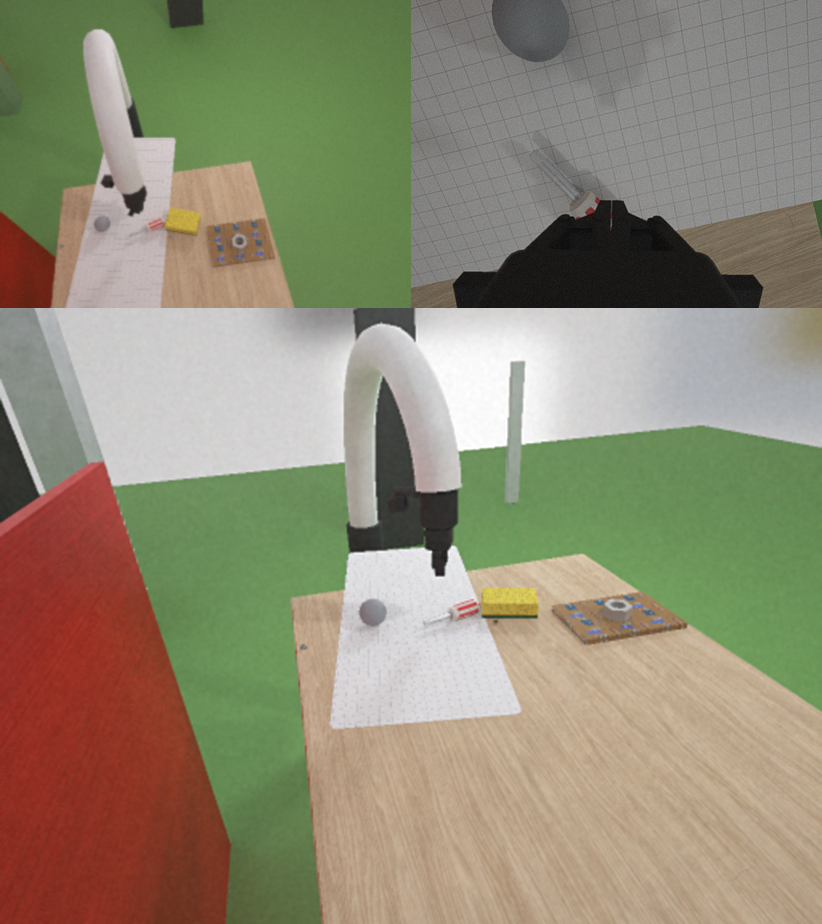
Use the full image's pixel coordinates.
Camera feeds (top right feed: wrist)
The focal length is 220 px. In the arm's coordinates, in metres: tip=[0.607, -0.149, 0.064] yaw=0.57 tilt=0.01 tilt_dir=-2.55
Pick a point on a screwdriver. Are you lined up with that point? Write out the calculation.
Screwdriver: at (579, 200)
Spot straight below the gripper: (613, 172)
Offset right in the image ≈ -0.026 m
Offset up in the image ≈ -0.018 m
Image right, in the arm's axes = (cos(yaw), sin(yaw)) = (cos(0.57), sin(0.57)) = (0.842, 0.540)
Image up, in the arm's axes = (-sin(yaw), cos(yaw)) = (-0.540, 0.842)
Move = offset right × image right + offset up × image up = -0.026 × (0.842, 0.540) + (-0.018) × (-0.540, 0.842) = (-0.012, -0.029) m
New position = tip + move = (0.607, -0.149) + (-0.012, -0.029) = (0.595, -0.178) m
Distance to move = √((-0.012)² + (-0.029)²) = 0.031 m
Lined up (within 0.02 m)? 0.031 ≥ 0.02, so no
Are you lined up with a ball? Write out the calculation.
Ball: at (532, 27)
Spot straight below the gripper: (613, 172)
Offset right in the image ≈ -0.048 m
Offset up in the image ≈ 0.100 m
Image right, in the arm's axes = (cos(yaw), sin(yaw)) = (cos(0.57), sin(0.57)) = (0.842, 0.540)
Image up, in the arm's axes = (-sin(yaw), cos(yaw)) = (-0.540, 0.842)
Move = offset right × image right + offset up × image up = -0.048 × (0.842, 0.540) + 0.100 × (-0.540, 0.842) = (-0.094, 0.058) m
New position = tip + move = (0.607, -0.149) + (-0.094, 0.058) = (0.513, -0.091) m
Distance to move = √((-0.094)² + 0.058²) = 0.110 m
Lined up (within 0.02 m)? 0.110 ≥ 0.02, so no
